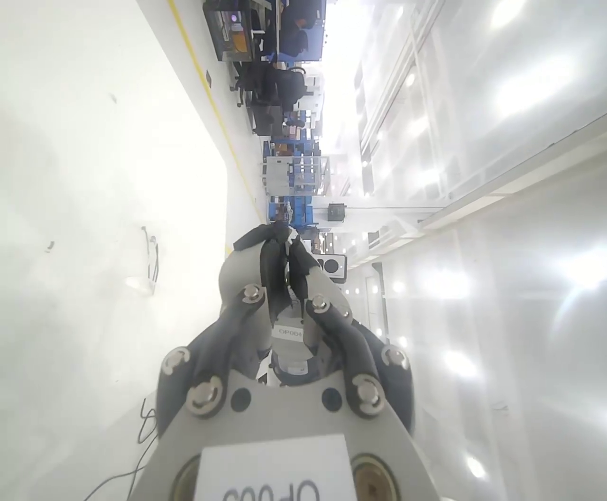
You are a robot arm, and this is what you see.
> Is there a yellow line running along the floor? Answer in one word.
Yes
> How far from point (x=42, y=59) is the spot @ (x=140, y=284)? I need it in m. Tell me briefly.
The spot @ (x=140, y=284) and point (x=42, y=59) are 0.261 metres apart.
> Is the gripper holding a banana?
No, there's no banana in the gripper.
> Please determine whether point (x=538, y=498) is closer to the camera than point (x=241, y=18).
Nope.
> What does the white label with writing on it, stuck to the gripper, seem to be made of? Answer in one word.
Paper
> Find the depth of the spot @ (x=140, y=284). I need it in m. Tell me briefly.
The spot @ (x=140, y=284) appears at a camera distance of 0.321 metres.
